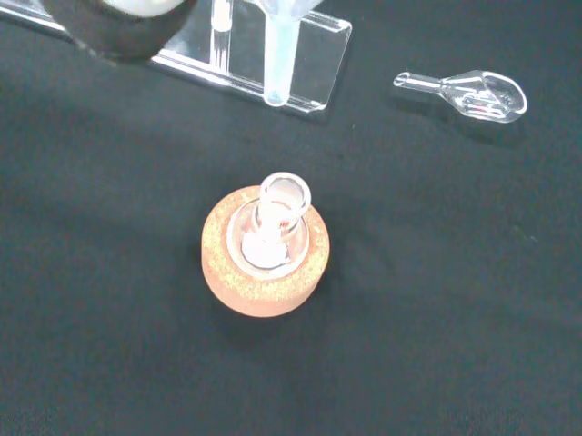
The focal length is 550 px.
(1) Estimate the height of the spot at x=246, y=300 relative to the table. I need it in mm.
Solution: roughly 21 millimeters
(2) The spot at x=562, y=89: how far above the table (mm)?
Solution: roughly 0 millimeters
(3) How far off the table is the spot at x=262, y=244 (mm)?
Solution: roughly 39 millimeters
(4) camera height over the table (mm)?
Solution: roughly 337 millimeters
